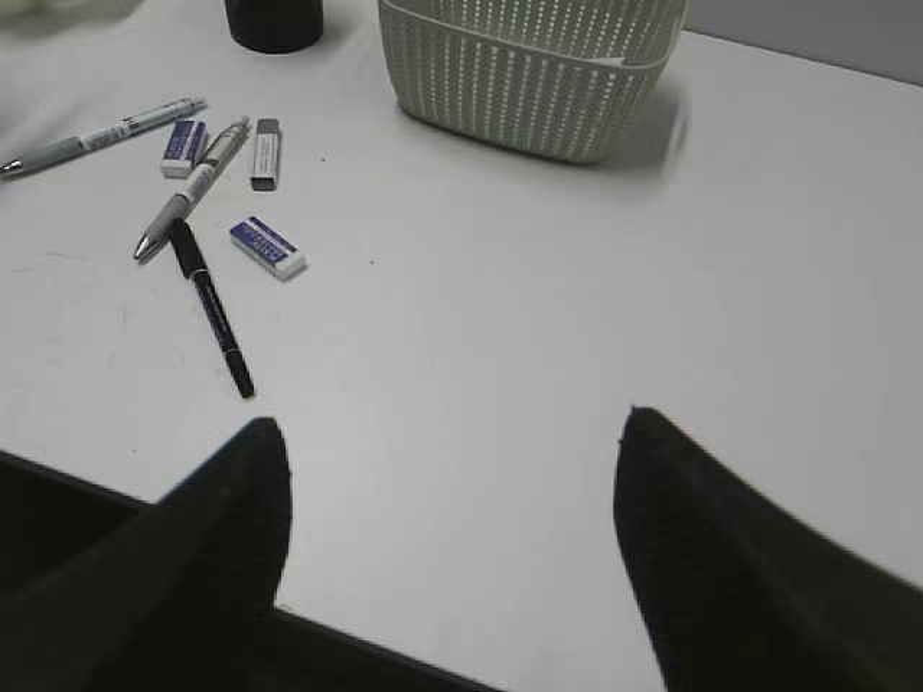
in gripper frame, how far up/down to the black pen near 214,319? 90 millimeters down
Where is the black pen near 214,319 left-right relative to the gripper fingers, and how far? 131 millimeters to the left
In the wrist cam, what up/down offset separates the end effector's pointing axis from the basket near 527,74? 28 millimeters up
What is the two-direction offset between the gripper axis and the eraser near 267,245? 109 millimeters to the left, 63 millimeters down
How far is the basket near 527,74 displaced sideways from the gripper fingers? 52 millimeters to the right
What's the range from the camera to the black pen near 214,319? 395 millimeters
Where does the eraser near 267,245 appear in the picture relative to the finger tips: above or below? above
